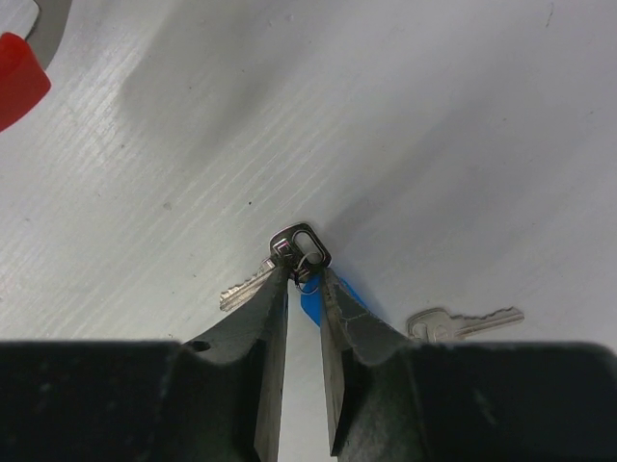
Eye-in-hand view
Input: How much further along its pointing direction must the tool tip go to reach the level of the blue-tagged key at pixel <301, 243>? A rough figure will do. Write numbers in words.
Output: one centimetre
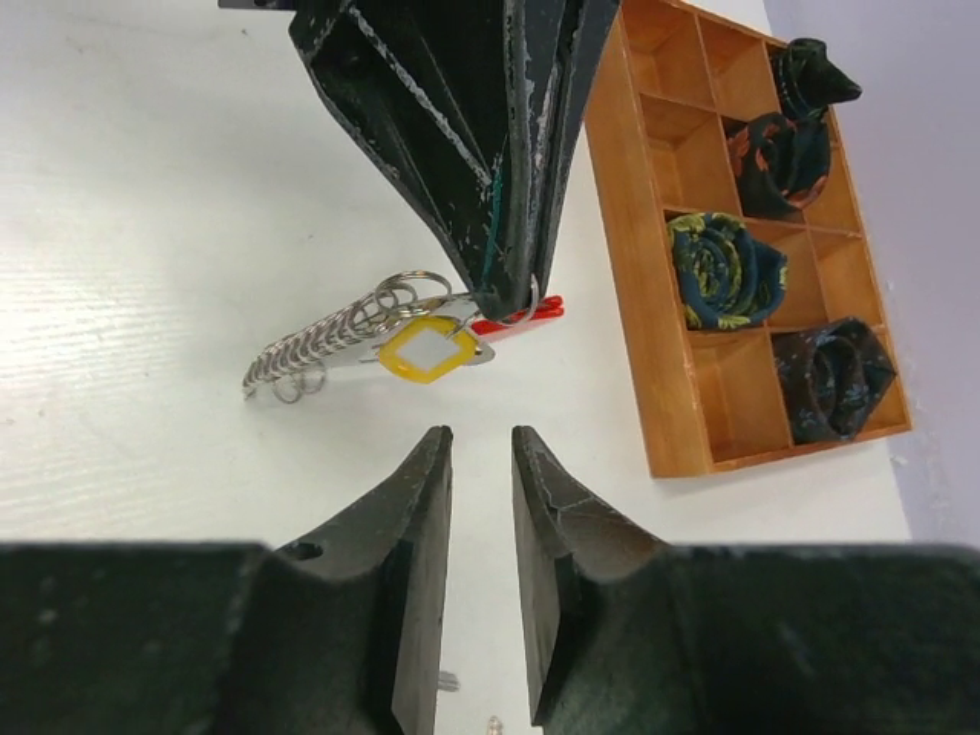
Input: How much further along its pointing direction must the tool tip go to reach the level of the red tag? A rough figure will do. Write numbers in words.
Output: three centimetres
